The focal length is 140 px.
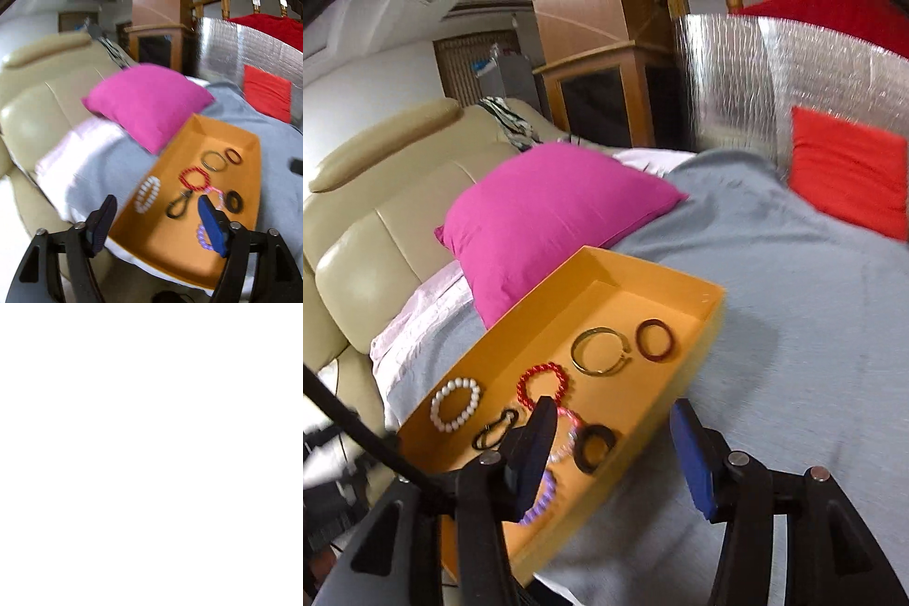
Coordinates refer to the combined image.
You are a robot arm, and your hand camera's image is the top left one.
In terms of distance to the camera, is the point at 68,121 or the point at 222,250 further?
the point at 68,121

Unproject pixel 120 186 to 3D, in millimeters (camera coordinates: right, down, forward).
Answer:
(-67, 74, 297)

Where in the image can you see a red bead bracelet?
(195, 178)

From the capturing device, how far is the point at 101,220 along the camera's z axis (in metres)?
0.076

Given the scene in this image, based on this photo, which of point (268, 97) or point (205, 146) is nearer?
point (205, 146)

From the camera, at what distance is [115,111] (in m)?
0.389

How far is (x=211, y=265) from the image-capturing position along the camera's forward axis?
0.524 feet

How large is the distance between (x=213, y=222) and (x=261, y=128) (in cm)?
60.2

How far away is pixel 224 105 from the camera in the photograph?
58.0 cm

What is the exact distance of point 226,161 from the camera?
318mm

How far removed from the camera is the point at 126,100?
383mm

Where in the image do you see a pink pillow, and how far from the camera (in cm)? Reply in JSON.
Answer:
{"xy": [147, 103], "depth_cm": 36.9}

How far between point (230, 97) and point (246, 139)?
37.8 centimetres

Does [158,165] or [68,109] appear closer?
[158,165]

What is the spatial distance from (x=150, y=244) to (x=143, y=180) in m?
0.111

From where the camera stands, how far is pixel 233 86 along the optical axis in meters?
0.650

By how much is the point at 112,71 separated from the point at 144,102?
16.52 inches

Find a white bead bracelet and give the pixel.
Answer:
[147,194]

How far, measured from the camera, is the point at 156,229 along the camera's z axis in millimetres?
218

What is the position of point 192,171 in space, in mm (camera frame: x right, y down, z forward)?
(90, 43, 305)

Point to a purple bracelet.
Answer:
(203, 238)

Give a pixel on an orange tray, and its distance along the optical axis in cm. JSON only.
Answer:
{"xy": [245, 139], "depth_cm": 33.4}

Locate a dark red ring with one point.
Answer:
(233,156)
